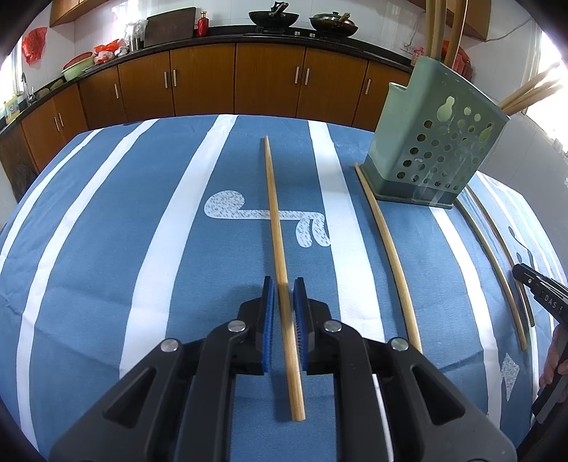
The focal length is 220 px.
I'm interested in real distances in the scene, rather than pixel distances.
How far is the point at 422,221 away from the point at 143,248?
9.91 inches

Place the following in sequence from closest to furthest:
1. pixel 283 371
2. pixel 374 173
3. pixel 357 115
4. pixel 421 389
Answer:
1. pixel 421 389
2. pixel 283 371
3. pixel 374 173
4. pixel 357 115

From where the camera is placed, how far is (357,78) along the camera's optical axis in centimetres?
101.2

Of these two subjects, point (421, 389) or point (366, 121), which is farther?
point (366, 121)

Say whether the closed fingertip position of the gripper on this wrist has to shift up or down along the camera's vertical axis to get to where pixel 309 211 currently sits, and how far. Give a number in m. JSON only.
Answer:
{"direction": "up", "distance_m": 0.051}

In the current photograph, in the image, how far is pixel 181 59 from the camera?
2.736 feet

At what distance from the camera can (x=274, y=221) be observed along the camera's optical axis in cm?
16.2

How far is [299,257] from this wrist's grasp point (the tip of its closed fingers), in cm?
2.7

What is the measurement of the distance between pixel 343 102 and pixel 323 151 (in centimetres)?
119.2

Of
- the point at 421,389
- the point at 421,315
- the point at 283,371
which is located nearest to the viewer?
the point at 421,389

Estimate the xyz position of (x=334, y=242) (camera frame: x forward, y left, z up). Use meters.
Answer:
(0.161, -0.038, -0.008)

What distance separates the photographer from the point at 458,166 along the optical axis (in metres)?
0.17

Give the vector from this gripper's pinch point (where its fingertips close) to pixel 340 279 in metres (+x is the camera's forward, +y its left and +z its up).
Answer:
(0.011, -0.039, 0.003)

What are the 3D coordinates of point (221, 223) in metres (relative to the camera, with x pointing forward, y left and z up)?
(0.160, 0.047, 0.006)

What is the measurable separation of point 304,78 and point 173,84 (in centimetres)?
77.5

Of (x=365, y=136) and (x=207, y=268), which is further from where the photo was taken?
(x=365, y=136)

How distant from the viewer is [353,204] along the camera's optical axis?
19.1cm

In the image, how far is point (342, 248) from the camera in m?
0.16

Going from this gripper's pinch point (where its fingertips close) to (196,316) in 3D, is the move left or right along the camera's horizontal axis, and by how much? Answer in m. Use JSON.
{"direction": "left", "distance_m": 0.051}

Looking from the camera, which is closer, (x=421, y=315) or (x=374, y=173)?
(x=421, y=315)

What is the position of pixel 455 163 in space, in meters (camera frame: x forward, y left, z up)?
(0.163, -0.175, 0.070)

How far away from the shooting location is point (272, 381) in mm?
96

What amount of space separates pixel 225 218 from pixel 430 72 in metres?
0.19

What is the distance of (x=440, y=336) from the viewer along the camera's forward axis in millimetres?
115

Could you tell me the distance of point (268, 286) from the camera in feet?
0.36

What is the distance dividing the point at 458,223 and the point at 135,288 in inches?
12.66

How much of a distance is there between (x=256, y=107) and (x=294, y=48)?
0.44m
